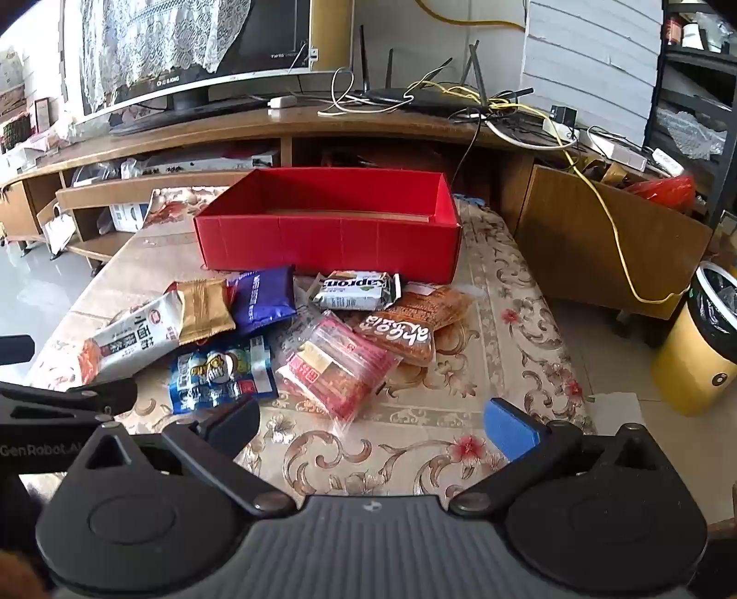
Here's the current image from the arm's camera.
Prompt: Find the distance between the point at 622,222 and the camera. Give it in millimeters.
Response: About 449 millimeters.

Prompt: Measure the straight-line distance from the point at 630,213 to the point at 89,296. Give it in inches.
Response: About 32.3 inches.

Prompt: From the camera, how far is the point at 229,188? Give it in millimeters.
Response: About 393 millimeters.

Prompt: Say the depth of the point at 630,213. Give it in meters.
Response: About 0.437 meters.

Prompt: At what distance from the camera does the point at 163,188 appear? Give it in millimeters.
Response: About 528 millimeters.

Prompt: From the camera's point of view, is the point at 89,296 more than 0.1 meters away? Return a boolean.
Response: True

